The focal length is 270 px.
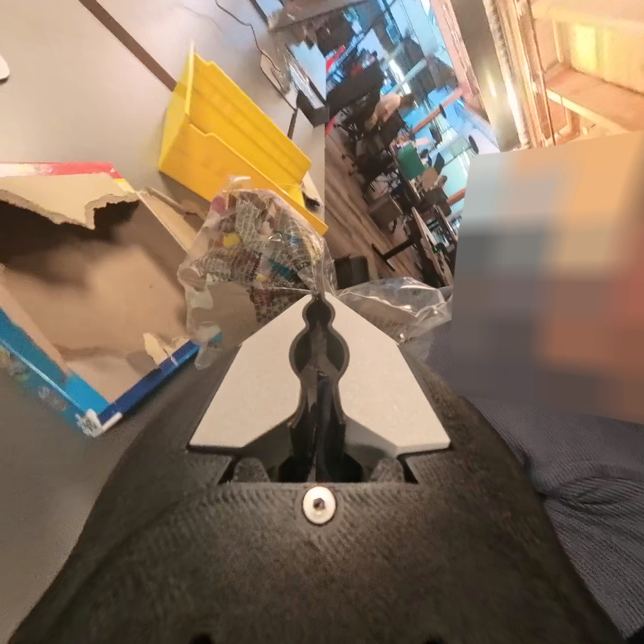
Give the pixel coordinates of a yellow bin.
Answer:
(226,139)

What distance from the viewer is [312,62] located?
5.650 feet

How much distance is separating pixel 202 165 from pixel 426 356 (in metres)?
0.42

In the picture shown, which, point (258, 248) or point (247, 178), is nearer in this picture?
point (258, 248)

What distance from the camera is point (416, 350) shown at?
39.7cm

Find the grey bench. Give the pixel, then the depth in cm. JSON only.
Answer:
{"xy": [52, 87], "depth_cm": 31.7}

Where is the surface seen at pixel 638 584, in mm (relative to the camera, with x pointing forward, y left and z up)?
(218, -255, -212)

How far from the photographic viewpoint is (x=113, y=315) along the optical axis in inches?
10.40

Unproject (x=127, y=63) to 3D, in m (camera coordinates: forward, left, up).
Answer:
(0.434, 0.312, 0.414)

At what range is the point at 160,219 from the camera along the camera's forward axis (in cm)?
31.0

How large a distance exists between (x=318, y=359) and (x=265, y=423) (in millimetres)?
78

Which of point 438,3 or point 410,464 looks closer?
point 410,464

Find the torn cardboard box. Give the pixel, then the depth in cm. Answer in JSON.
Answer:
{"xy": [87, 278], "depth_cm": 25.9}

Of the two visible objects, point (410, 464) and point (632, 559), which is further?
point (632, 559)

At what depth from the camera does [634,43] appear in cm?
325.6

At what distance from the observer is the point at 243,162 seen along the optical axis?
1.270 ft

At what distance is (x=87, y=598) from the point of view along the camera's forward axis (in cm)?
4.1

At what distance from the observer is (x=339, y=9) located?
766 mm

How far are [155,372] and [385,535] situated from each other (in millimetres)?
243

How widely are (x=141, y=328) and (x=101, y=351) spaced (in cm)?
6.4
